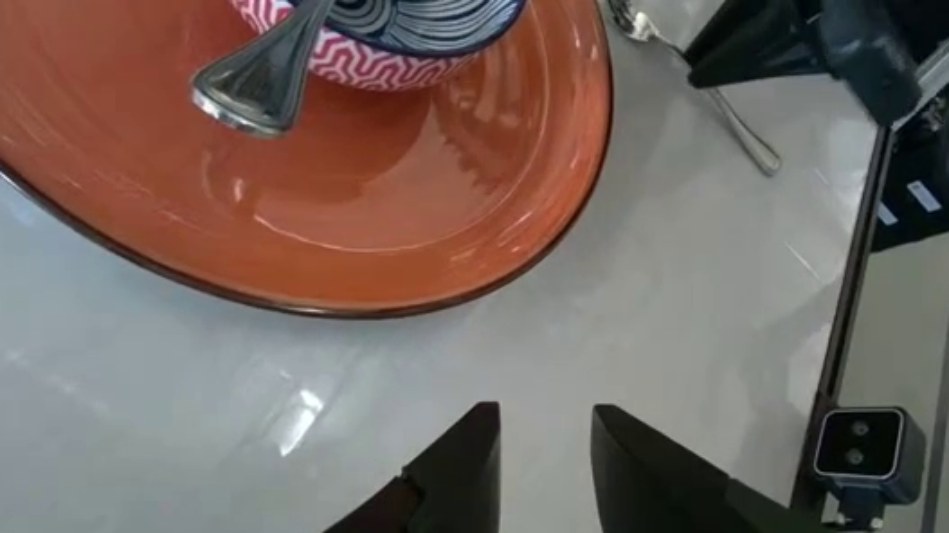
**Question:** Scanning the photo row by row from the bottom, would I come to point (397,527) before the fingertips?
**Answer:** yes

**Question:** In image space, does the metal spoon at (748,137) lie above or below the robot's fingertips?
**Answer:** above

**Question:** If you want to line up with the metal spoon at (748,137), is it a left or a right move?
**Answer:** right

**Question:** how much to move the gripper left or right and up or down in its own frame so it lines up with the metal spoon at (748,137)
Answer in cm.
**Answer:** 15.8cm to the right / 4.1cm up

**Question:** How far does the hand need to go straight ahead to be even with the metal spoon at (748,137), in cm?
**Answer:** ~31.1cm

